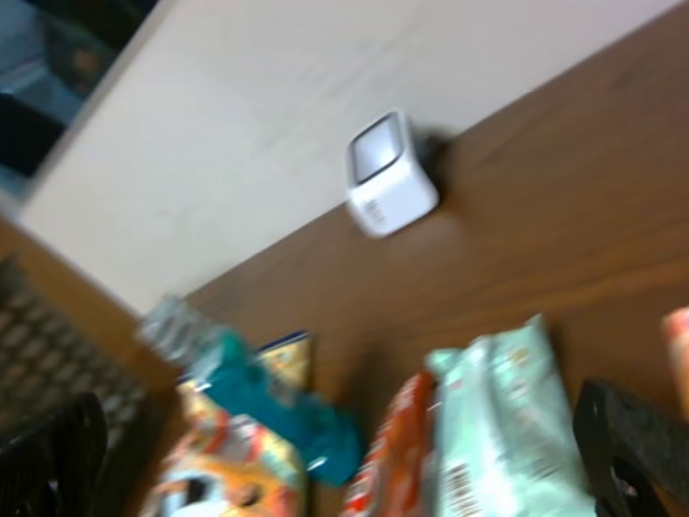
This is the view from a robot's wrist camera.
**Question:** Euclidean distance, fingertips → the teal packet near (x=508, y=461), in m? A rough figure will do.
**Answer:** 0.16 m

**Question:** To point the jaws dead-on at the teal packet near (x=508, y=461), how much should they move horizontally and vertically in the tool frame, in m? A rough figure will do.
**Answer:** right 0.08 m; down 0.11 m

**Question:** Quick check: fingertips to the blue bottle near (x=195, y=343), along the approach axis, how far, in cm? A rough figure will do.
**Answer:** 16 cm

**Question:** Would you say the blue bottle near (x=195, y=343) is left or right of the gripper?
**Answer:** left

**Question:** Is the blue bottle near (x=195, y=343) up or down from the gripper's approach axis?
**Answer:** down

